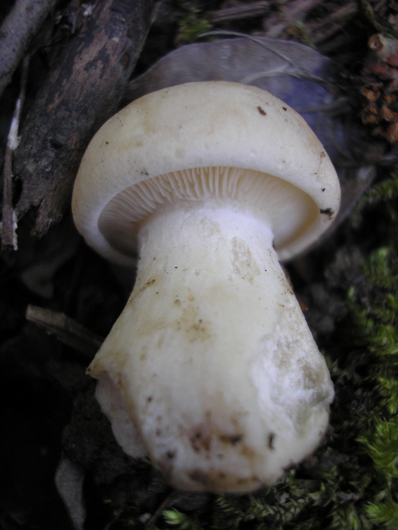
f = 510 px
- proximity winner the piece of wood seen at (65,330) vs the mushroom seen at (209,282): mushroom
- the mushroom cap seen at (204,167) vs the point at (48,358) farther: point at (48,358)
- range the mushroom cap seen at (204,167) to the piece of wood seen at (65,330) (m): 0.060
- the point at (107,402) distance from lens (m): 0.118
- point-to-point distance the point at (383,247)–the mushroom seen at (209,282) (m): 0.078
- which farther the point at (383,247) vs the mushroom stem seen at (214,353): point at (383,247)
